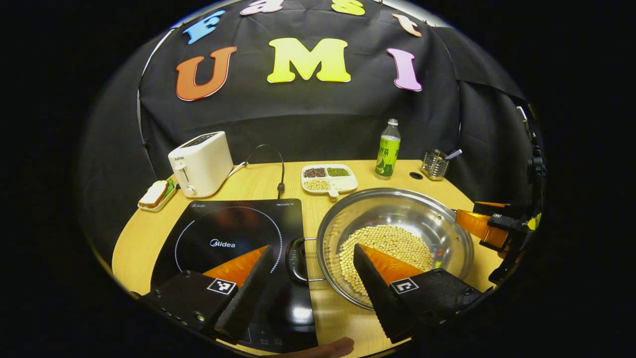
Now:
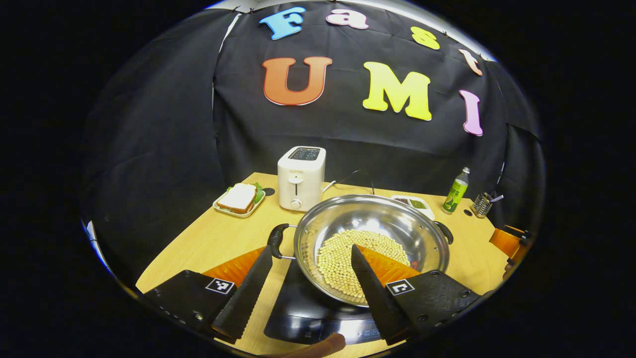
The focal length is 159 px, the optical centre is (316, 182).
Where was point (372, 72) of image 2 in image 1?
[277, 48]
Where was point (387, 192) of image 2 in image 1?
[300, 164]
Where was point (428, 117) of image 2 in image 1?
[346, 78]
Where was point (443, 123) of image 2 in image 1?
[367, 82]
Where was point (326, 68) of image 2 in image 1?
[230, 56]
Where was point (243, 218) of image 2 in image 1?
[156, 212]
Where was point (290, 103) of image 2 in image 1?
[199, 96]
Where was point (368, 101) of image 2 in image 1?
[273, 75]
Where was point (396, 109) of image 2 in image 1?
[306, 76]
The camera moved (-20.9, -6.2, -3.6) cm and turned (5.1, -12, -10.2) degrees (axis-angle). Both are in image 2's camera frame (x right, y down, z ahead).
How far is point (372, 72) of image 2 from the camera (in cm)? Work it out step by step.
In image 1: (277, 48)
Lens distortion: too large to triangulate
Depth by eye ≈ 50.8 cm
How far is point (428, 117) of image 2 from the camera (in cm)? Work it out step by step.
In image 1: (346, 78)
Lens distortion: too large to triangulate
Depth by eye ≈ 55.3 cm
